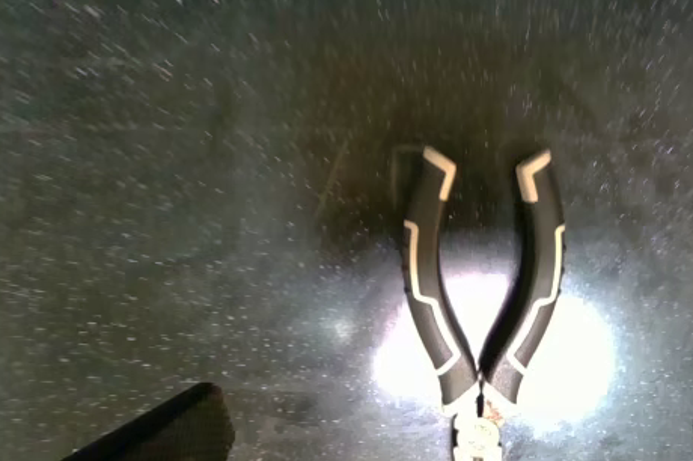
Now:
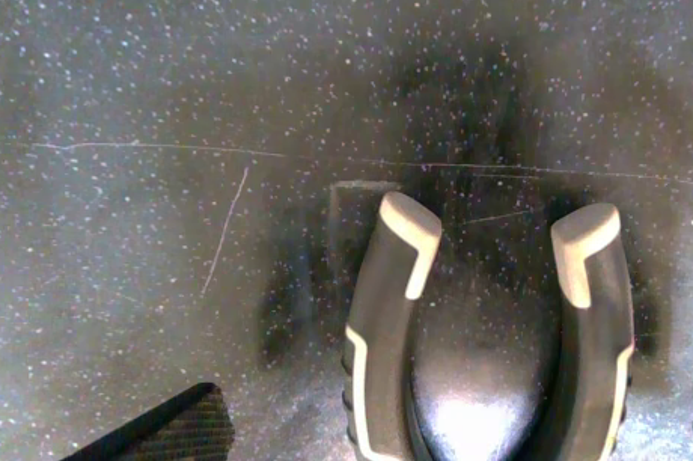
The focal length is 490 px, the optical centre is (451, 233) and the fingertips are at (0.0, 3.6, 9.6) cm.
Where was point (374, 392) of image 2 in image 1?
[422, 257]
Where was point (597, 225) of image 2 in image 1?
[538, 157]
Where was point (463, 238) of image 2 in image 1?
[467, 178]
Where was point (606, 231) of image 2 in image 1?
[543, 159]
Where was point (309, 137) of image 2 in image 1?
[381, 122]
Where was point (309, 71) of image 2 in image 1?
[382, 86]
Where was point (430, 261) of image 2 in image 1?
[452, 178]
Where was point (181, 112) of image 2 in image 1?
[312, 110]
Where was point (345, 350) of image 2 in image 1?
[404, 235]
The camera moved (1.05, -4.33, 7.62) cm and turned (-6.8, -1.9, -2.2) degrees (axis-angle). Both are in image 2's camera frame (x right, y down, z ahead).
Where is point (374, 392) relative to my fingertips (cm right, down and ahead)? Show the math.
Same point in image 1: (422, 257)
Lens distortion: small
Corrected for the turn = (422, 257) rotated by (6.8, 1.9, 2.2) degrees = (438, 198)
Disparity in y = 198 - 392 = -194 px
Pixels from centre = 198 - 233 = -35 px
Depth = (focal length · move down - pixels from centre · move ahead) / disparity = (490 · (-4.33) - (-35) · 7.62) / (-194) = (-2121.7 - (-266.7)) / (-194) = -1855 / (-194) = 9.6 cm
Right of the camera = (x - centre x) · depth / focal length = (374 - 451) · 9.6 / 490 = -1.5 cm
Down from the camera = (y - centre y) · depth / focal length = (392 - 233) · 9.6 / 490 = 3.1 cm
From the fingertips = (right, down, depth) - fingertips = (-1.5, 3.1, 9.6) - (0.0, 3.6, 9.6) = (-1.5, -0.5, 0.0) cm
Between the fingers? yes
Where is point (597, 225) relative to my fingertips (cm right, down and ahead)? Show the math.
Same point in image 1: (538, 157)
Lens distortion: small
Corrected for the turn = (538, 157) rotated by (6.8, 1.9, 2.2) degrees = (561, 99)
Disparity in y = 99 - 225 = -126 px
Pixels from centre = 99 - 233 = -134 px
Depth = (focal length · move down - pixels from centre · move ahead) / disparity = (490 · (-4.33) - (-134) · 7.62) / (-126) = (-2121.7 - (-1021.08)) / (-126) = -1100.62 / (-126) = 8.7 cm
Right of the camera = (x - centre x) · depth / focal length = (597 - 451) · 8.7 / 490 = 2.6 cm
Down from the camera = (y - centre y) · depth / focal length = (225 - 233) · 8.7 / 490 = -0.1 cm
From the fingertips = (right, down, depth) - fingertips = (2.6, -0.1, 8.7) - (0.0, 3.6, 9.6) = (2.6, -3.7, -0.9) cm
Between the fingers? no
